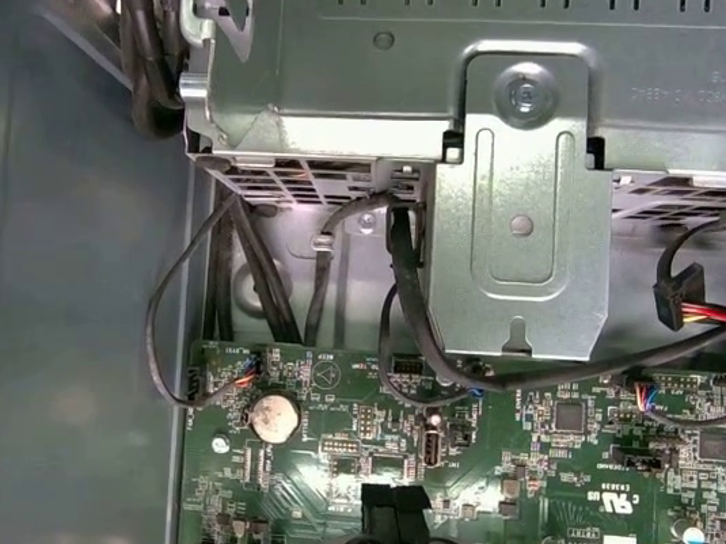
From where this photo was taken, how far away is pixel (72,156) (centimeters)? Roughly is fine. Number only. 14
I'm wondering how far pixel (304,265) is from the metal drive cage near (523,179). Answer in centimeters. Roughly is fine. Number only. 12
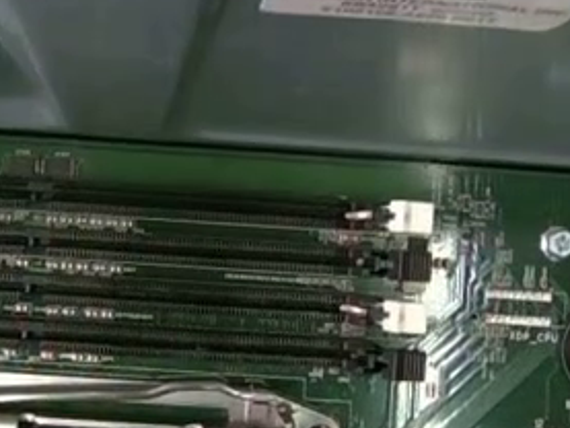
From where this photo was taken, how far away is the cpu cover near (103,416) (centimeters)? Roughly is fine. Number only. 18
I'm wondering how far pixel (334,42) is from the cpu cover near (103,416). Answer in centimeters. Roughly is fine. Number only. 11
